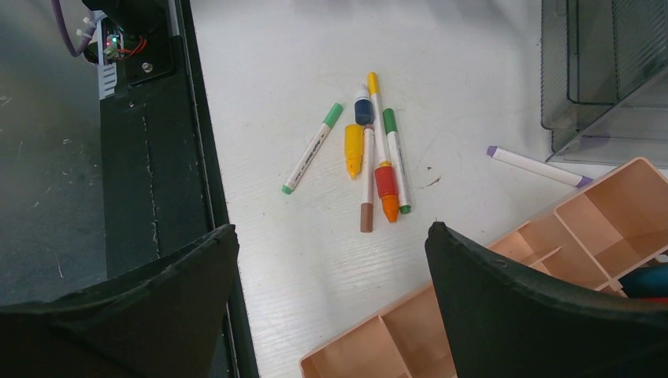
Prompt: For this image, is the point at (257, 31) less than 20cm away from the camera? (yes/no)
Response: no

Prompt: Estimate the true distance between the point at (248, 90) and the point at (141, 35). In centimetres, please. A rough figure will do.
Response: about 19cm

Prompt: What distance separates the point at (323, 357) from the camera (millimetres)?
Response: about 319mm

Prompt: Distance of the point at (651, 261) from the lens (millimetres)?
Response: about 275mm

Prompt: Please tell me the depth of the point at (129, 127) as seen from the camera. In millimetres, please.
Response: about 449mm

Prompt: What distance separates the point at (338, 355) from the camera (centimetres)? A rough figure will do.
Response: about 32cm

